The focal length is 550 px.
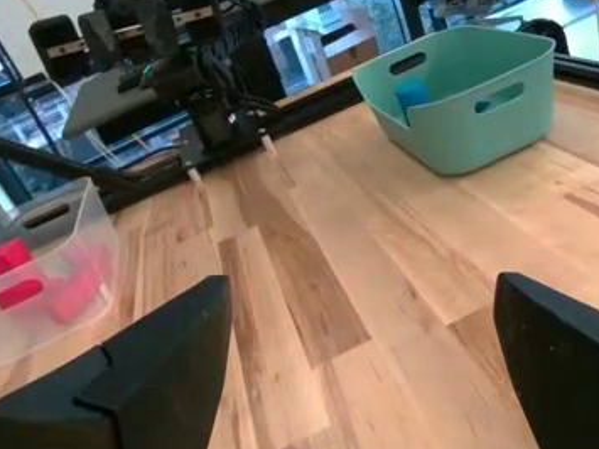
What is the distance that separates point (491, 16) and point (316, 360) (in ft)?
11.970

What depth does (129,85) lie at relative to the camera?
1160mm

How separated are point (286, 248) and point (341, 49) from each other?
10.329ft

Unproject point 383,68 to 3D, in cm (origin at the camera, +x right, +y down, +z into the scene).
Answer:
(9.7, -17.9, 61.7)

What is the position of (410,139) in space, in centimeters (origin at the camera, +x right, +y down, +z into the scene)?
(10.3, -7.9, 49.9)

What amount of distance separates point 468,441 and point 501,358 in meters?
0.056

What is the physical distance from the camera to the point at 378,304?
1.264ft

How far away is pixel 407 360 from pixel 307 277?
0.136m

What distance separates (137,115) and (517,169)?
2.700 feet

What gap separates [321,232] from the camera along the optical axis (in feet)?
1.644

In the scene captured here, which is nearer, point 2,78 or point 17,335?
point 17,335

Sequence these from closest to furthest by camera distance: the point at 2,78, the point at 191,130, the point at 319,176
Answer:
the point at 319,176 → the point at 191,130 → the point at 2,78

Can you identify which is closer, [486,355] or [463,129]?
[486,355]

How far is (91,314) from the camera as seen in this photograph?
0.523m

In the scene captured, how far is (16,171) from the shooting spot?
3816 mm

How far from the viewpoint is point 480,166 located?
0.481 meters

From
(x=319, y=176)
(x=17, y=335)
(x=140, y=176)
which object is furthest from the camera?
(x=140, y=176)

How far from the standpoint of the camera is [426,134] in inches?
18.45

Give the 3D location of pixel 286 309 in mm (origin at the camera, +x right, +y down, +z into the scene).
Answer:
(-10, 64, 421)

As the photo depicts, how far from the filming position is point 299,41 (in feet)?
11.686

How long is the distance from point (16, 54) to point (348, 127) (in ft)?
10.380

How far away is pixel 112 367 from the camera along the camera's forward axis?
2.72 inches
